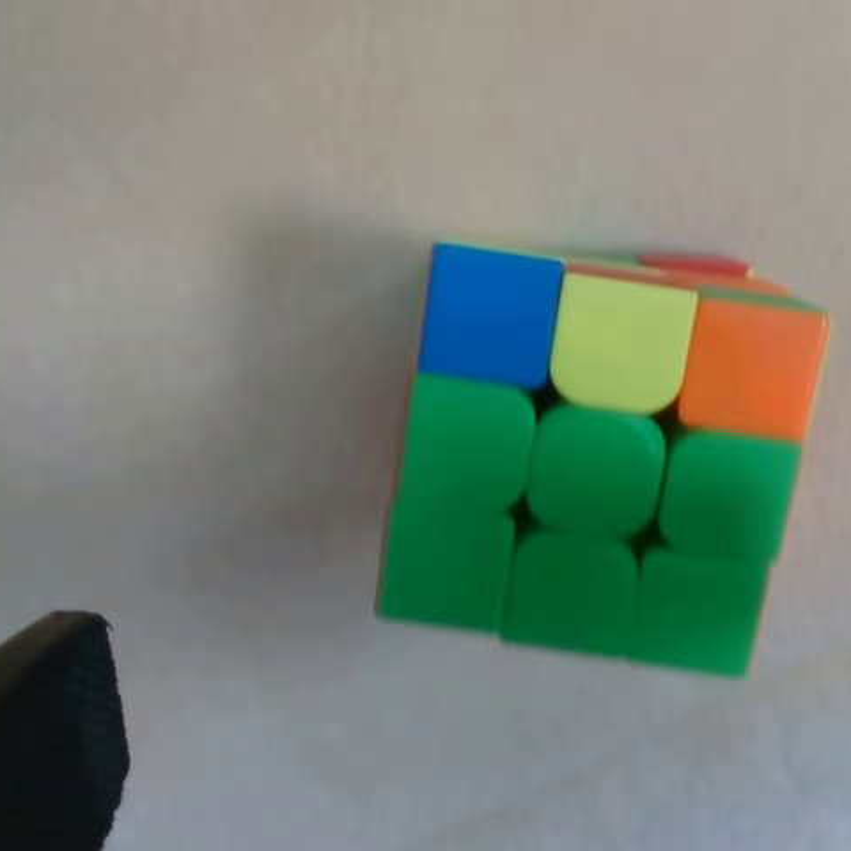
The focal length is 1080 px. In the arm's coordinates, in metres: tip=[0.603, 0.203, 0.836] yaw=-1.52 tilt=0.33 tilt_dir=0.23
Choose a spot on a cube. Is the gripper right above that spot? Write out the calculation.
Cube: pixel (598, 468)
Where the gripper would land: (560, 625)
Gap right in the image ~ 0.005 m
Gap up in the image ~ 0.021 m
Image right, in the arm's axes = (cos(yaw), sin(yaw)) = (cos(-1.52), sin(-1.52)) = (0.051, -0.999)
Image up, in the arm's axes = (-sin(yaw), cos(yaw)) = (0.999, 0.051)
Move = gap right * image right + gap up * image up = 0.005 * (0.051, -0.999) + 0.021 * (0.999, 0.051) = (0.021, -0.004) m
Goal = tip + move = (0.603, 0.203) + (0.021, -0.004) = (0.624, 0.199) m
Distance to move = sqrt(0.021**2 + (-0.004)**2) = 0.021 m
Lined up (within 0.02 m)? 0.021 >= 0.02, so no
